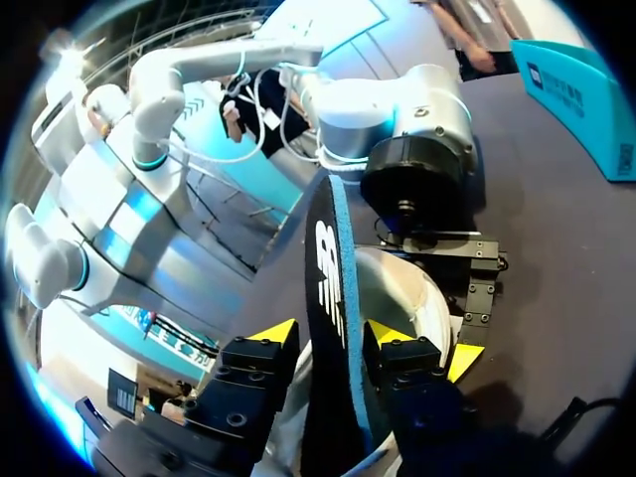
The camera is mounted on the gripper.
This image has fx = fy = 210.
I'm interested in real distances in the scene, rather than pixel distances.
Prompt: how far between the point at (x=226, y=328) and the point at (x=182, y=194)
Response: 0.486 m.

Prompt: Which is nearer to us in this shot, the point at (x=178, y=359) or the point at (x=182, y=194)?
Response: The point at (x=182, y=194).

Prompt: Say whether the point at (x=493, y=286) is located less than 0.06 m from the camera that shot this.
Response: No.

